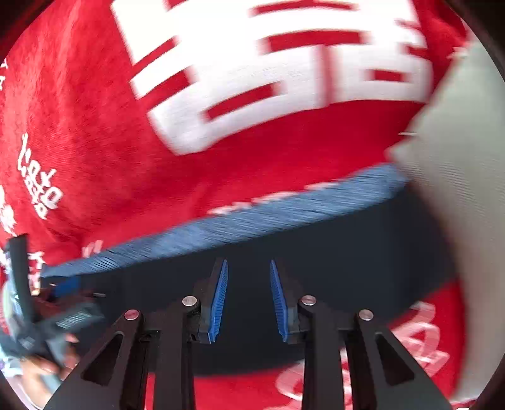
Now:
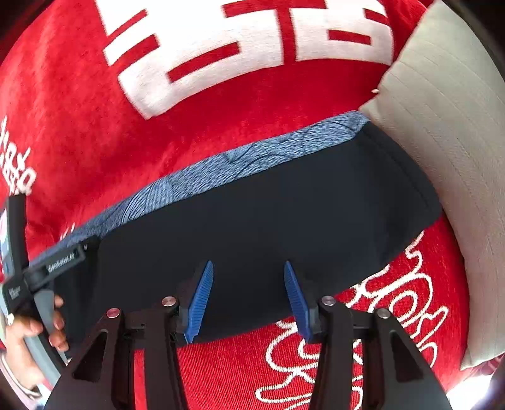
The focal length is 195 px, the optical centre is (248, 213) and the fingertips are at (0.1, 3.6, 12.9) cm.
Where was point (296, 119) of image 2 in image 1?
[329, 164]
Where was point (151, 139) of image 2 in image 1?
[185, 174]
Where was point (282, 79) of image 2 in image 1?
[318, 121]
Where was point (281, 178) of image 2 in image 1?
[312, 235]
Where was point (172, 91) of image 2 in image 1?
[207, 131]
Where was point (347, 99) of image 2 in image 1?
[380, 142]
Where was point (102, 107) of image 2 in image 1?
[133, 140]
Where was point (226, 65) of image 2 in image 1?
[263, 106]
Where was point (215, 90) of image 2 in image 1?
[252, 131]
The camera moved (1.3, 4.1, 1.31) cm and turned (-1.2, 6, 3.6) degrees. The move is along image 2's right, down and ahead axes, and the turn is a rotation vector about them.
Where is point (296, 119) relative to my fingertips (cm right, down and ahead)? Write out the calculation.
In image 1: (329, 164)
Lens distortion: too large to triangulate
Depth ~ 20.6 cm
Right of the camera ~ 5.6 cm
Down from the camera ~ -11.2 cm
From the fingertips = (right, down, depth) - fingertips = (5.6, -11.2, 20.6) - (0.1, 3.6, 12.9) = (5.5, -14.8, 7.7) cm
Between the fingers? no
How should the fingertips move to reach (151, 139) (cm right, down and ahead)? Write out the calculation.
In image 1: (185, 174)
Lens distortion: too large to triangulate
Depth ~ 19.2 cm
Right of the camera ~ -11.2 cm
Down from the camera ~ -8.6 cm
From the fingertips = (right, down, depth) - fingertips = (-11.2, -8.6, 19.2) - (0.1, 3.6, 12.9) = (-11.3, -12.2, 6.3) cm
Between the fingers? no
